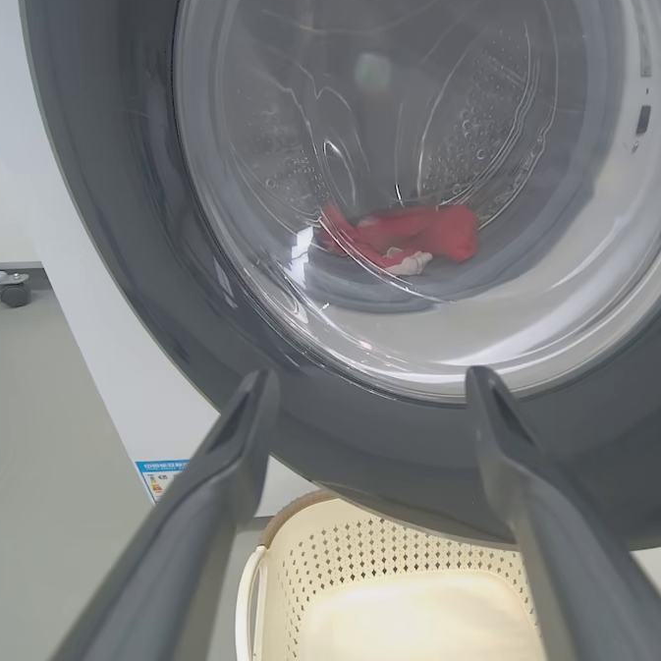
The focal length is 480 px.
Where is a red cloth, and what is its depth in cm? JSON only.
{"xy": [413, 232], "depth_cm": 45.1}
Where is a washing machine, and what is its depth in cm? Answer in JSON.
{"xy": [338, 134], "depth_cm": 40.4}
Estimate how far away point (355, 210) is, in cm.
44.6
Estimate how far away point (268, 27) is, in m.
0.327
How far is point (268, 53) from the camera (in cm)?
34.1
